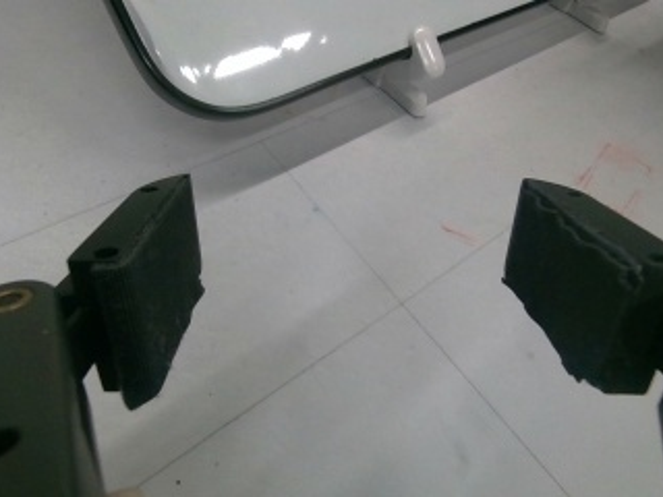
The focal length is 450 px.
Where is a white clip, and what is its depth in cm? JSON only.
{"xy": [402, 77], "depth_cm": 20.9}
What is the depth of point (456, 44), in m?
0.26
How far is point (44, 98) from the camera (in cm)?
19.2
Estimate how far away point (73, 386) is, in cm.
5.8
